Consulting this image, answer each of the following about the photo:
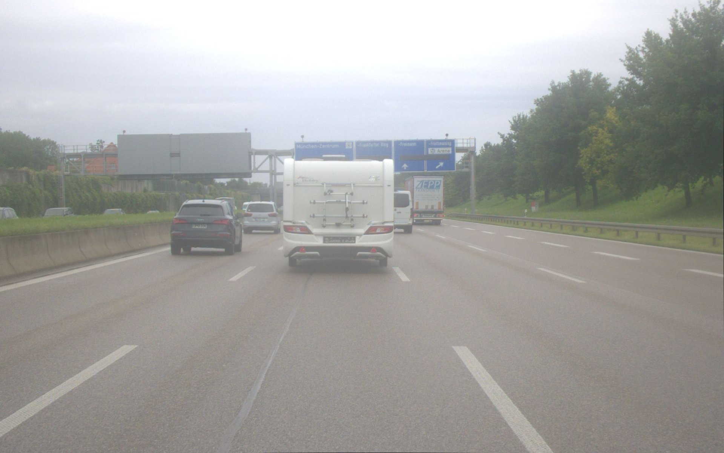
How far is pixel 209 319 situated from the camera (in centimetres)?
1716

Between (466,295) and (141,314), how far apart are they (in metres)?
6.49

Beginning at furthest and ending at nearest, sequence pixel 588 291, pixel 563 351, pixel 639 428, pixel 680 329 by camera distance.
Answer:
pixel 588 291
pixel 680 329
pixel 563 351
pixel 639 428

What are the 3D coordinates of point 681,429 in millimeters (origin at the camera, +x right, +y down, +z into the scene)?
(2215, 1422, 8902)

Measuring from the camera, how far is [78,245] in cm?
3137

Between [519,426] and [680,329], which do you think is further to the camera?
[680,329]

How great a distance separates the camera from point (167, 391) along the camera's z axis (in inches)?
418

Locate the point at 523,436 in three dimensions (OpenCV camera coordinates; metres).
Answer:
(1.10, 1.43, 8.68)

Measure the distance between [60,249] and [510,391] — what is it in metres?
20.4

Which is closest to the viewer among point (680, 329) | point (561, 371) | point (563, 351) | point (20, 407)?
point (20, 407)

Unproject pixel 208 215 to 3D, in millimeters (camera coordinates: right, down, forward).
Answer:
(-4239, -181, 36302)

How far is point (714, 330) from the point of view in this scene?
16290 millimetres

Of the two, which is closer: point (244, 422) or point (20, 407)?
point (244, 422)

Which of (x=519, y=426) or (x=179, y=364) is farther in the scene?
(x=179, y=364)

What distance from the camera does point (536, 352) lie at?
13.7 meters

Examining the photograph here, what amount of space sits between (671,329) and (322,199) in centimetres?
1198

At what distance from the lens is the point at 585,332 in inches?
626

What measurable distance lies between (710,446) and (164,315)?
1058 centimetres

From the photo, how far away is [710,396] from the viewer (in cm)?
1057

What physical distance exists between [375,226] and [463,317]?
9678 mm

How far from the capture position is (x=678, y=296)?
2233 cm

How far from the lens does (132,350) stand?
13.5m

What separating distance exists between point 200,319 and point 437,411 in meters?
7.89
